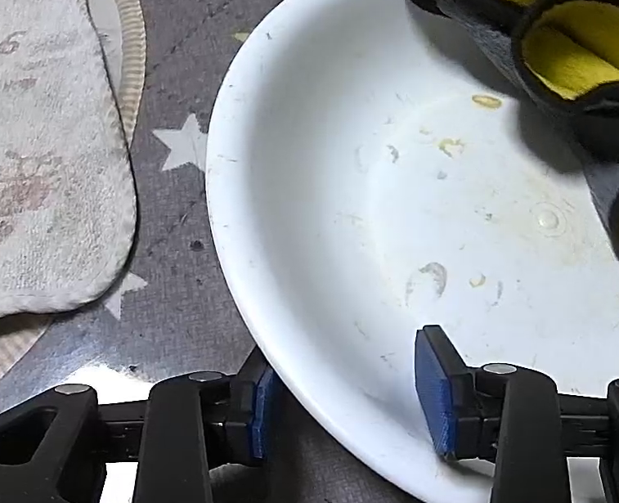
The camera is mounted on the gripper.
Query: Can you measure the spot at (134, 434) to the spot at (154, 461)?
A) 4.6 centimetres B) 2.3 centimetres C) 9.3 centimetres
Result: B
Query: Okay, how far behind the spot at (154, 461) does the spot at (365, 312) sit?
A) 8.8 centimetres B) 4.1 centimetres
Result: A
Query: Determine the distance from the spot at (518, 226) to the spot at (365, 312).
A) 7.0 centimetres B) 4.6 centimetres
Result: A
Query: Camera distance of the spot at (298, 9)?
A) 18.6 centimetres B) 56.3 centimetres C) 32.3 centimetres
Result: A
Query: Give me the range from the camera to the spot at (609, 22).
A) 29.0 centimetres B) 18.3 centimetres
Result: B
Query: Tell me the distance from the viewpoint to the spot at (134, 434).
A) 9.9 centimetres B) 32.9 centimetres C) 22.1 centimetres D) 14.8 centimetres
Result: A
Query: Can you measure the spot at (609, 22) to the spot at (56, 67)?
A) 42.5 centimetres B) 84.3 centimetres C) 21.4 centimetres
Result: C
